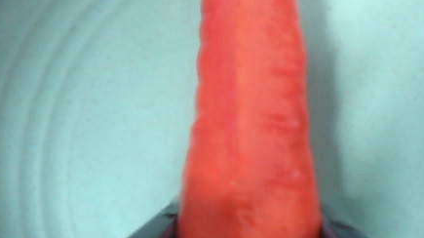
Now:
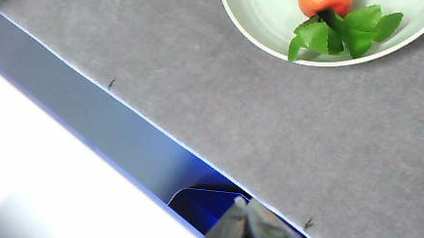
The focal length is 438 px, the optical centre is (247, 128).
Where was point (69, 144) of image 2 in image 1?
out of view
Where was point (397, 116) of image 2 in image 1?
out of view
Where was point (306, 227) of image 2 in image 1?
out of view
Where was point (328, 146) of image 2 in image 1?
out of view
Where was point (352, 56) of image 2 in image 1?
out of view
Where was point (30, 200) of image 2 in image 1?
out of view
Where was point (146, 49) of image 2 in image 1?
out of view
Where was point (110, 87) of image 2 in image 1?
out of view
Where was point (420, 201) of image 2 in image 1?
out of view
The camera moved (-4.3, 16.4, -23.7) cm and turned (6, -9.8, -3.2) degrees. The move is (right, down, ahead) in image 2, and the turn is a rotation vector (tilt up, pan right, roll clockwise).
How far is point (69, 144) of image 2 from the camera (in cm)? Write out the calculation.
Same point in image 1: out of view, so can't triangulate
Depth ≈ 41.0 cm
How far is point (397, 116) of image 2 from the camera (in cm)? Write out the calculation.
Same point in image 1: out of view, so can't triangulate
Depth ≈ 32.8 cm
